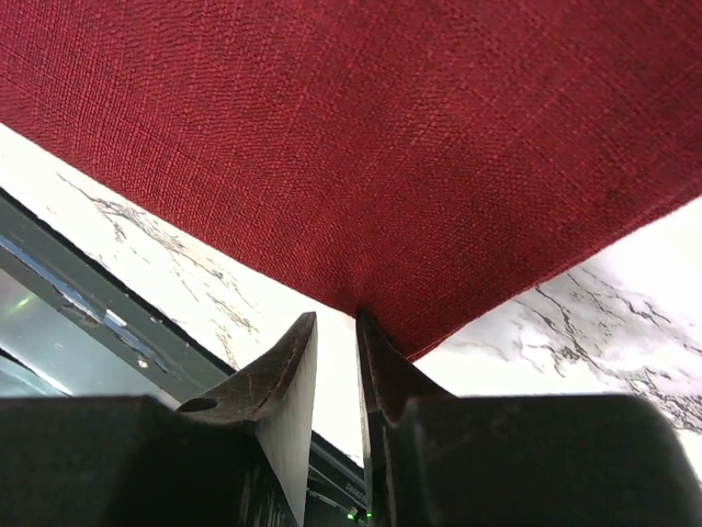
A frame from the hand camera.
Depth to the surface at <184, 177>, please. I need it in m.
0.129
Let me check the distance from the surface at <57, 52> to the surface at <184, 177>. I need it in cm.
4.4
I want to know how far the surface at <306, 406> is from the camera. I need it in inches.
4.1
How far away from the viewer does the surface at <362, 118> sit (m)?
0.097
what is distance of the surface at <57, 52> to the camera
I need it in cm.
11.3
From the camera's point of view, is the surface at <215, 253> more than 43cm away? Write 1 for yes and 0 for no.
0
